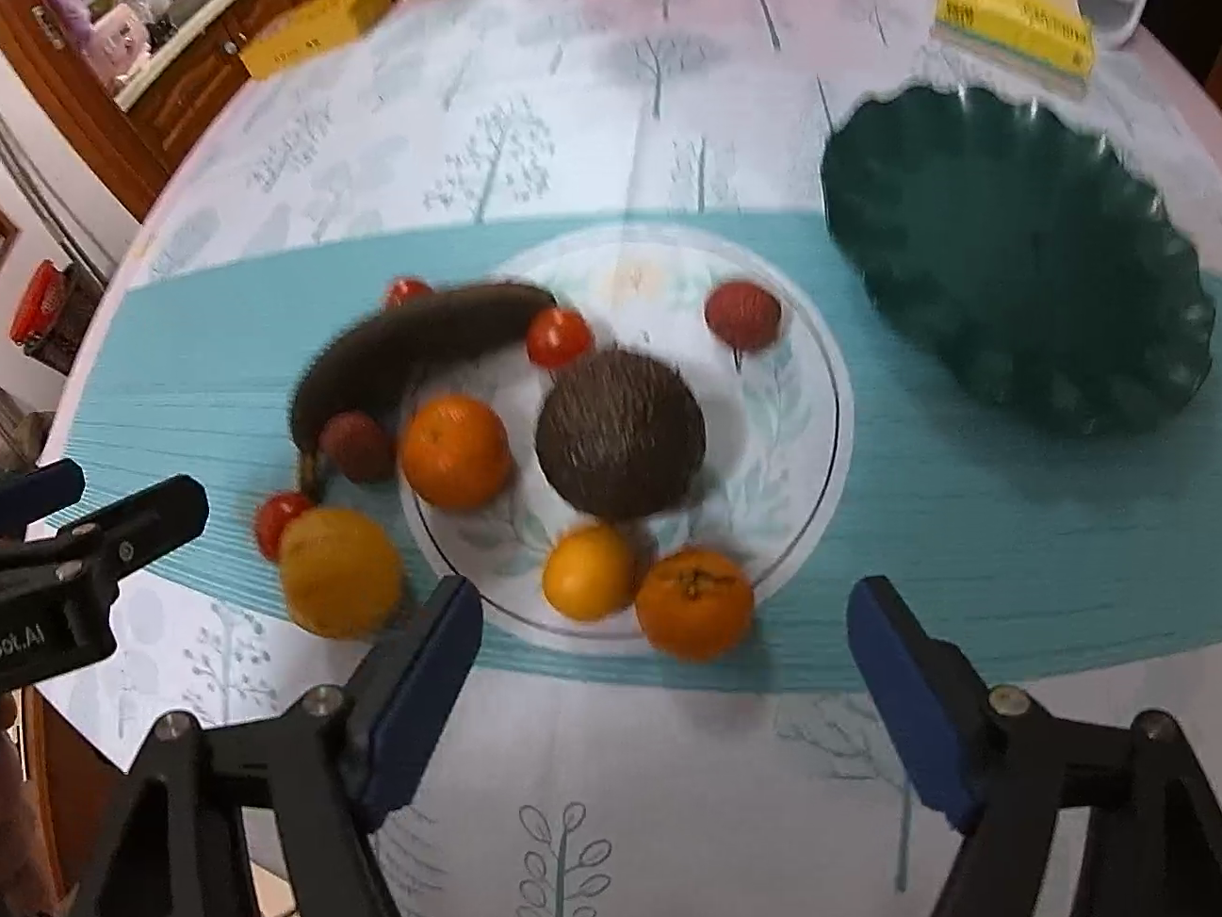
In the comparison between the white floral plate and the dark avocado at (623, 423), the closer to the camera is the dark avocado.
The physical width of the dark avocado at (623, 423) comes out to 55 millimeters.
